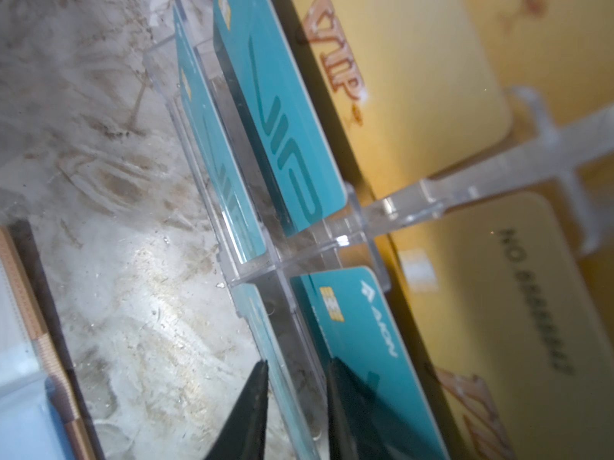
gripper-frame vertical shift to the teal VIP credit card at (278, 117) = up by 0.08 m
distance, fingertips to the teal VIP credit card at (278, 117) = 0.08 m
